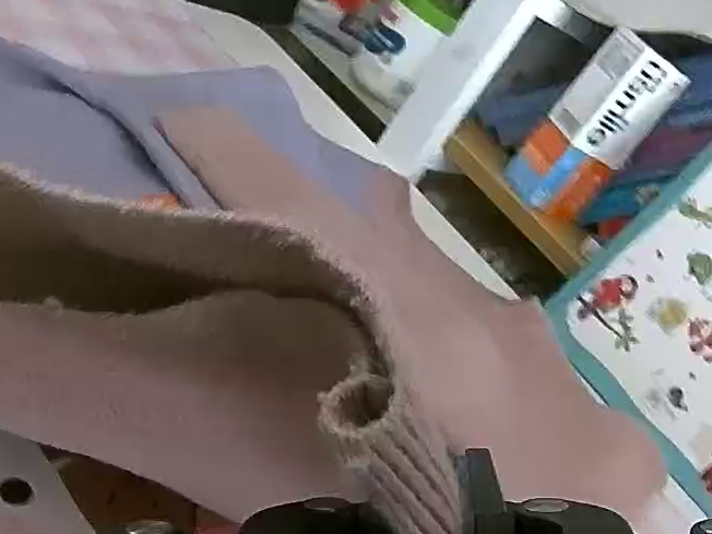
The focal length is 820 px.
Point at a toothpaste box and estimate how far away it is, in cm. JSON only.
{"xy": [629, 86], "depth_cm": 54.3}
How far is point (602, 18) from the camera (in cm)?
56.9
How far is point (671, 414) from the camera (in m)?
0.486
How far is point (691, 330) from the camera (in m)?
0.495
